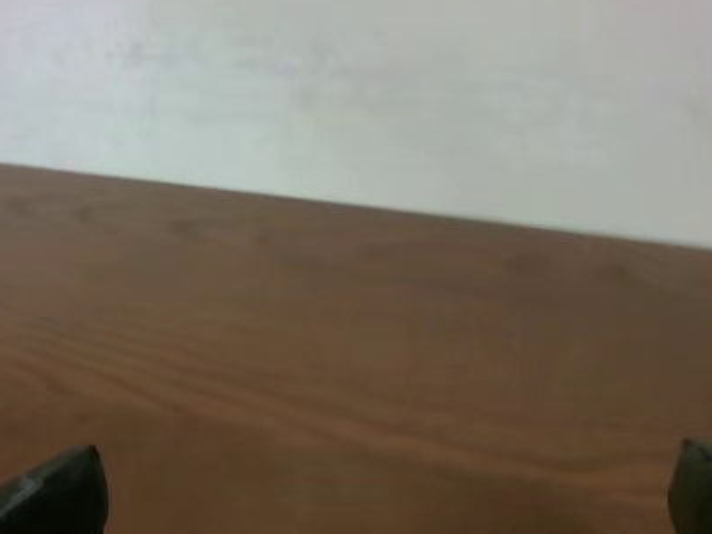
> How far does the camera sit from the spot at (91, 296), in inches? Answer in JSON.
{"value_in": 18.5}
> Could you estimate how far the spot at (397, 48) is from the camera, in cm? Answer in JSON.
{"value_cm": 55.1}
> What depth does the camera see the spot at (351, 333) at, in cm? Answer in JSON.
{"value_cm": 42.9}
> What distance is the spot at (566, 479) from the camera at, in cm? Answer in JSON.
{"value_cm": 31.0}
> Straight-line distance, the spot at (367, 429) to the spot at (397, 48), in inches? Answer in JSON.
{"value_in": 14.6}
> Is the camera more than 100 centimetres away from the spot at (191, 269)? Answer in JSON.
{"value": false}
